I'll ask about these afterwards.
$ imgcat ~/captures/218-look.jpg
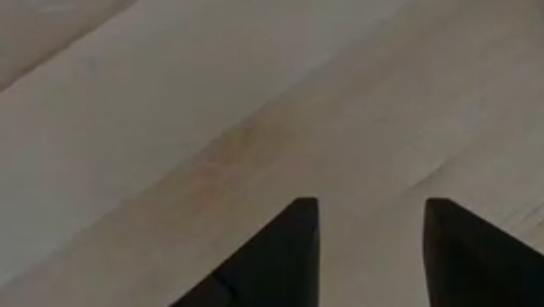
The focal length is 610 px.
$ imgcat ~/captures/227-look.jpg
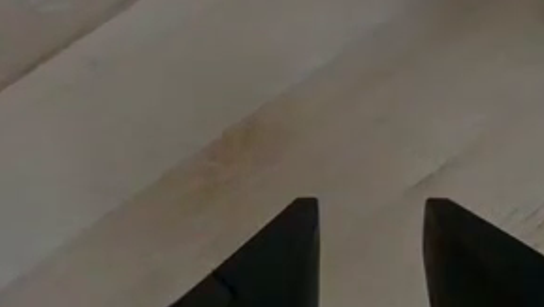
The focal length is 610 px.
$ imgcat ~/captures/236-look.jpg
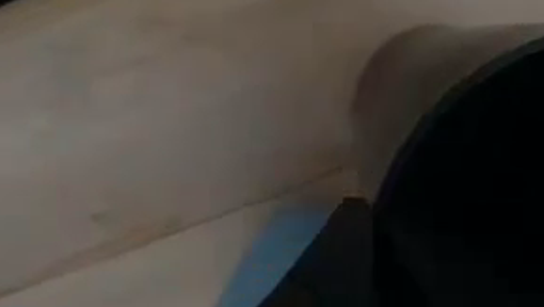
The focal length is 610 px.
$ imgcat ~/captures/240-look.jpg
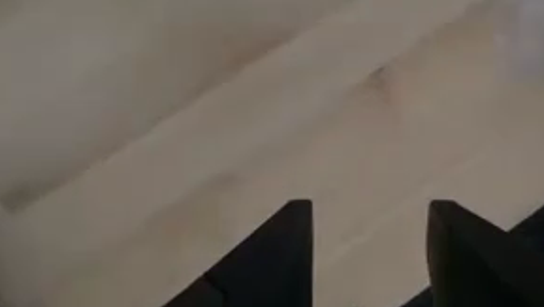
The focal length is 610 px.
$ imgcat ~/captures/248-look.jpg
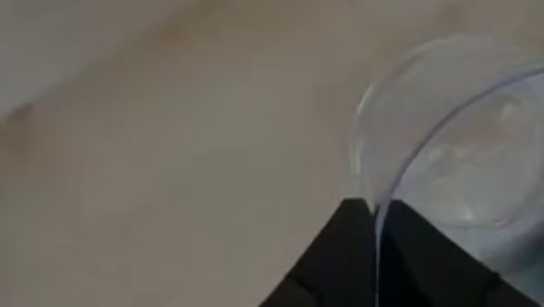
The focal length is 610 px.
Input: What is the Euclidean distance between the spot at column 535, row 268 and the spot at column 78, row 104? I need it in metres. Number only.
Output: 0.153
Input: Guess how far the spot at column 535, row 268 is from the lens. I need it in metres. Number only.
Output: 0.193
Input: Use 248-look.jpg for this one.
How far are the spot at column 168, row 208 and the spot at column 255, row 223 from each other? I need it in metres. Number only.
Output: 0.030
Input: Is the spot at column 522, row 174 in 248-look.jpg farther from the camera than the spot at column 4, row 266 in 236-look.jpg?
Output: no
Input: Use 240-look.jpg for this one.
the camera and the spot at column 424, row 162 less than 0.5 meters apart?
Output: yes
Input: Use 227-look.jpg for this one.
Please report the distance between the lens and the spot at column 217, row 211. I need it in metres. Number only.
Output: 0.187
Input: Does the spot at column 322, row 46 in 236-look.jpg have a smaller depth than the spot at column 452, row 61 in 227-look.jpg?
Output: no
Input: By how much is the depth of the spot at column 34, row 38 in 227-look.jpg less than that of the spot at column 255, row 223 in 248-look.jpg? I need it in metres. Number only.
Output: 0.033
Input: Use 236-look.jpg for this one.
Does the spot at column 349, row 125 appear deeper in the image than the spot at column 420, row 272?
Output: yes
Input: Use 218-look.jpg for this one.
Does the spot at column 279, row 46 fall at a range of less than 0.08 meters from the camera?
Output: no
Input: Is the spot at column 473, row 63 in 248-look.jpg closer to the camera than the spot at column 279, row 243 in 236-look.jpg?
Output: yes
